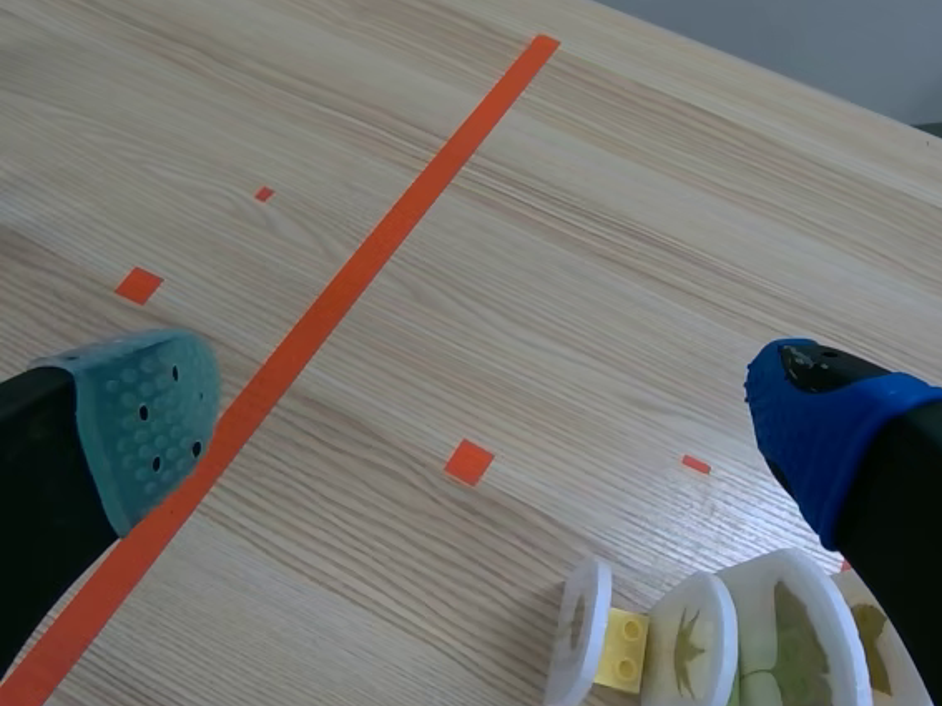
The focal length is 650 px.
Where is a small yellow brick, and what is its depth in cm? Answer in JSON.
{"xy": [625, 647], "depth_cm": 28.1}
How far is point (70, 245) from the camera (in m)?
0.38
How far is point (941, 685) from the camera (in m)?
0.08
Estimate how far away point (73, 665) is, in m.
0.28
